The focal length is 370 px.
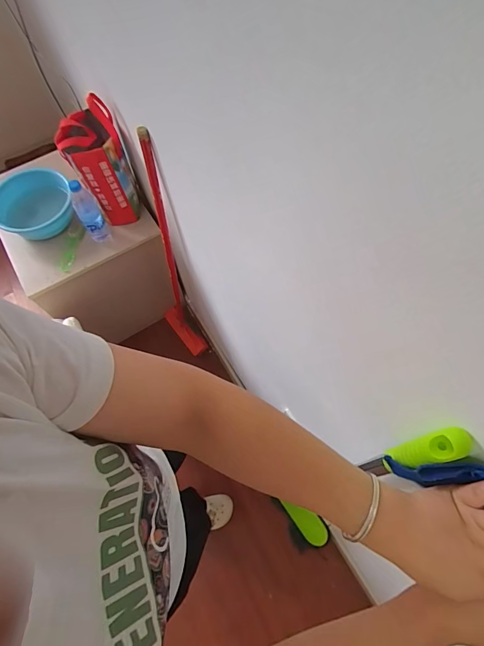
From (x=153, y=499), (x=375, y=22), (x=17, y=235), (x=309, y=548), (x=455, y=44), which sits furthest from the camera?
(x=309, y=548)

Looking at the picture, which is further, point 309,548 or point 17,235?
point 309,548

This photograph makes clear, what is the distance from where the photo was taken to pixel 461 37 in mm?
400

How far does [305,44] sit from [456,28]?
0.158 m

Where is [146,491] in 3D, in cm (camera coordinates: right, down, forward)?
(-8.2, 14.5, 31.8)

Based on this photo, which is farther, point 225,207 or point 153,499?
point 225,207

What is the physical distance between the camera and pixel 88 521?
0.253 meters

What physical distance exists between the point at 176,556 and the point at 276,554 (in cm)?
97.4

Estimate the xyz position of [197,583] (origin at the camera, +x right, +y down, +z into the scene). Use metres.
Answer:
(-0.159, 0.941, 1.335)

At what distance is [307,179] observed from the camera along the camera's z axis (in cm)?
68.1

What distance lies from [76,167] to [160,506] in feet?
3.162

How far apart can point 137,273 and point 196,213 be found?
0.400 m

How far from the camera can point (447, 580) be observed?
0.305 meters

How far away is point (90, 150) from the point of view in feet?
3.104

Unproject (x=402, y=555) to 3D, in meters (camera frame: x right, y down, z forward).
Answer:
(0.138, 0.200, 0.318)

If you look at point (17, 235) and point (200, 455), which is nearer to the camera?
point (200, 455)

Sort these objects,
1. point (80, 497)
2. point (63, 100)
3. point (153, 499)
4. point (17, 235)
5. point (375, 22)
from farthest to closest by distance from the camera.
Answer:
point (63, 100) > point (17, 235) > point (375, 22) > point (153, 499) > point (80, 497)

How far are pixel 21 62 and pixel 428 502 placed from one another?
1.564 metres

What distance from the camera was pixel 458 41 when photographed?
15.90 inches

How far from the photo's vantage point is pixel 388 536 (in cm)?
31.8

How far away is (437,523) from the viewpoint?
12.62 inches

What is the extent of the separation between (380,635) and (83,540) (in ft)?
0.966

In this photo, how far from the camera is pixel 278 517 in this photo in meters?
1.366
